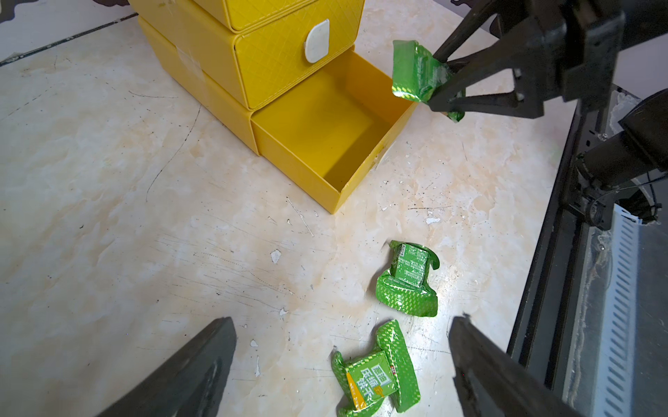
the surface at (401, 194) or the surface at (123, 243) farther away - The surface at (401, 194)
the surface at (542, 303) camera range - 28.2 cm
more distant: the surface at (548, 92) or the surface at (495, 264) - The surface at (495, 264)
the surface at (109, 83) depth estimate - 32.3 cm
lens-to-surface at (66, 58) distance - 32.9 cm
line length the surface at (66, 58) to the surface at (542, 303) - 70.1 cm
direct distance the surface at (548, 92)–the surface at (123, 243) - 39.0 cm
